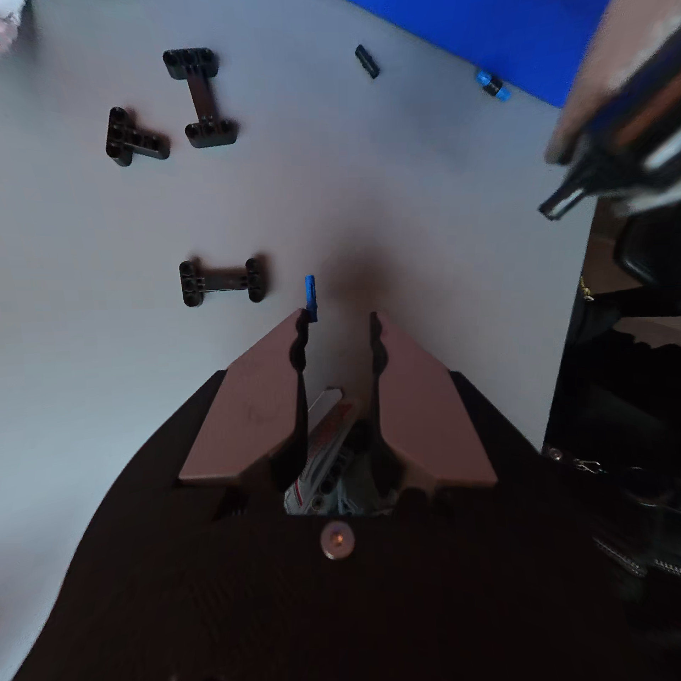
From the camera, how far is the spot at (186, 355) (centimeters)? 15.6
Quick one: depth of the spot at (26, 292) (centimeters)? 13.7
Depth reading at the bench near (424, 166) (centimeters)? 17.6
